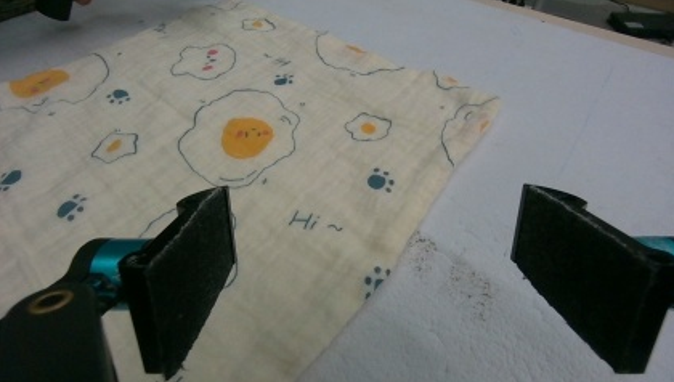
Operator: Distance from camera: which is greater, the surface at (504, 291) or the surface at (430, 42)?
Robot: I think the surface at (430, 42).
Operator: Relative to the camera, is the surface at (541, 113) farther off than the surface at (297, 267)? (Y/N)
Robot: Y
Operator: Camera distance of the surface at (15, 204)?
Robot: Close to 185 millimeters.
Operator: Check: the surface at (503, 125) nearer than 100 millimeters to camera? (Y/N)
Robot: N
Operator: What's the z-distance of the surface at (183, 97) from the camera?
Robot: 248 millimeters from the camera.
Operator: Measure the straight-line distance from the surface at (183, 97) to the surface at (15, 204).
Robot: Somewhere around 116 millimeters.
